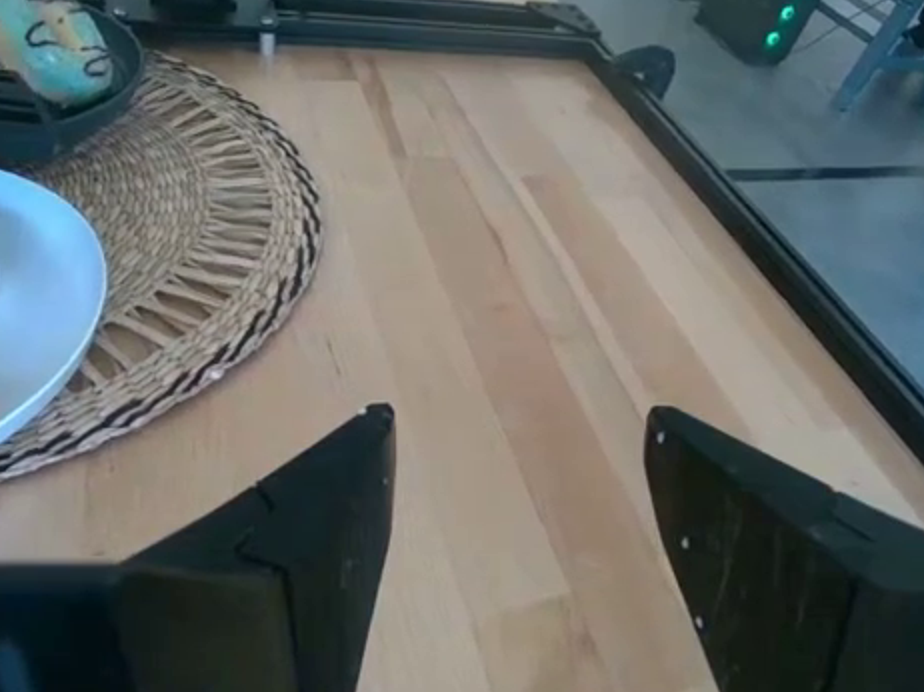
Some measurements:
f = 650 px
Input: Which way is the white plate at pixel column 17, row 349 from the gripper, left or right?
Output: left
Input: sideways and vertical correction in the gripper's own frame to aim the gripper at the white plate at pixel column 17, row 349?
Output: left: 0.207 m, down: 0.051 m
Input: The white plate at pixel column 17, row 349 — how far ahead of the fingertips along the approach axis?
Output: 0.173 m
